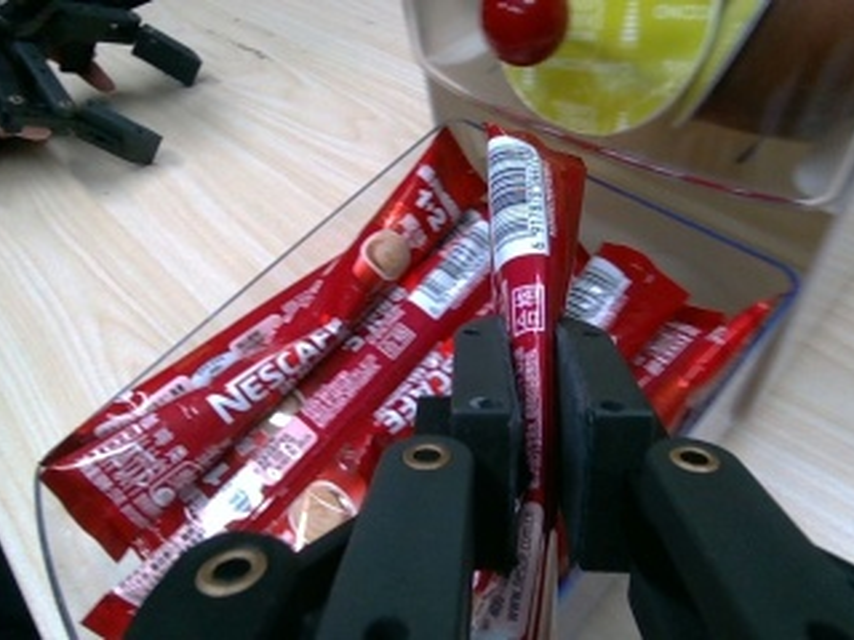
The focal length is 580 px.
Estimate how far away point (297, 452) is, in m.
0.144
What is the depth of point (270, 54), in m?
0.431
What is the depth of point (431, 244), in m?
0.180
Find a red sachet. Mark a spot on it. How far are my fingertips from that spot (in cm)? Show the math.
Where the fingertips would meet: pixel (514, 353), depth ≈ 11.2 cm
Red sachet: pixel (118, 473), depth ≈ 13.0 cm
Forward = object depth - fingertip depth = 13.0 - 11.2 = 1.8 cm
Right of the fingertips ≈ -8.8 cm
Down from the fingertips ≈ 2.8 cm
Straight-line distance = sqrt(forward^2 + right^2 + down^2) = sqrt(1.8^2 + (-8.8)^2 + 2.8^2) = 9.4 cm
